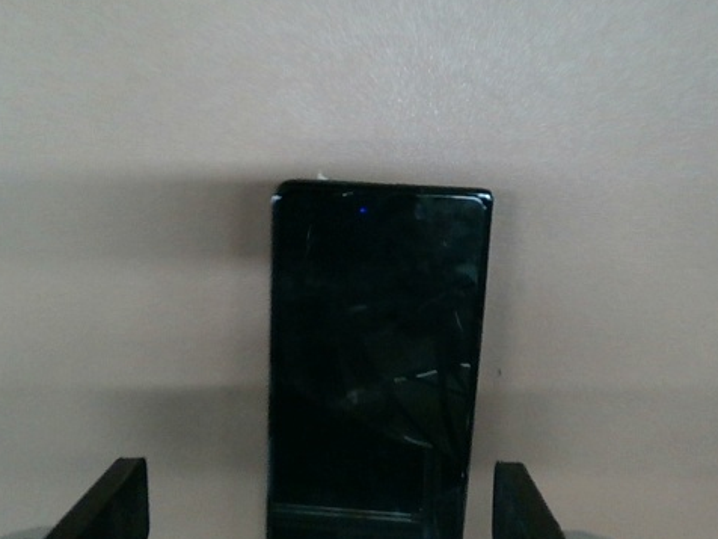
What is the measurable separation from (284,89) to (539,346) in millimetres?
123

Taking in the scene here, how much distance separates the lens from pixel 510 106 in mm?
188

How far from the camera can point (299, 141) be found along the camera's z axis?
0.191m

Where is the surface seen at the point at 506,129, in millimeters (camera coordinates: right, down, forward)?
(48, -46, 190)

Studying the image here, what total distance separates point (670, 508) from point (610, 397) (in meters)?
0.052

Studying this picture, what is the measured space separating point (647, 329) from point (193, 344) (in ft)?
0.523

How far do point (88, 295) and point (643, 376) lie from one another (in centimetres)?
19.8

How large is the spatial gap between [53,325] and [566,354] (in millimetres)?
181

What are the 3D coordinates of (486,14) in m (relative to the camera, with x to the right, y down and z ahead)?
(0.040, -0.081, 0.182)

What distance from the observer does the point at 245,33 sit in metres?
0.183

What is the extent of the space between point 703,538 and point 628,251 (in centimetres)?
11.7

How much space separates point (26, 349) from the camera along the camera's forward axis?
20.7cm

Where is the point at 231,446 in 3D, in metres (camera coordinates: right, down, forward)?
(-0.046, 0.064, 0.215)

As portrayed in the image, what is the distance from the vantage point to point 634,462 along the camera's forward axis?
216 millimetres

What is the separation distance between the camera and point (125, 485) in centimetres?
13.9

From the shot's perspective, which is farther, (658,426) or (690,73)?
(658,426)

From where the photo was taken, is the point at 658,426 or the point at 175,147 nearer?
the point at 175,147

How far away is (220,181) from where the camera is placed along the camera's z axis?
194mm

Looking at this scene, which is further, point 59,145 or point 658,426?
point 658,426

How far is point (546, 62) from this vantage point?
18.5 cm

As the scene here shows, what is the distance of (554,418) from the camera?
0.212 metres
